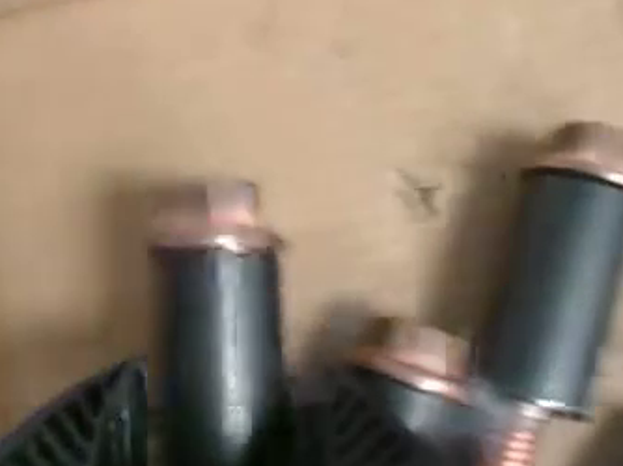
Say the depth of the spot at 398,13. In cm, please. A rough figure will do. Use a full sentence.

In this image, the depth of the spot at 398,13 is roughly 15 cm.

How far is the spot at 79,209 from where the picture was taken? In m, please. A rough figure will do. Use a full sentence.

Looking through the camera, the spot at 79,209 is about 0.15 m away.

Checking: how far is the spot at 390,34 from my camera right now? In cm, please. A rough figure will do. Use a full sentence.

In this image, the depth of the spot at 390,34 is roughly 15 cm.

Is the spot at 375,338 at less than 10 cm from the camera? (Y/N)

N

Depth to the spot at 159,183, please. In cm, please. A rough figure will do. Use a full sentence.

The spot at 159,183 has a depth from the camera of 15 cm.

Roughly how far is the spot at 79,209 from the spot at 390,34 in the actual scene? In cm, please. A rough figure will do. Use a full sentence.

The straight-line distance between the spot at 79,209 and the spot at 390,34 is 6 cm.

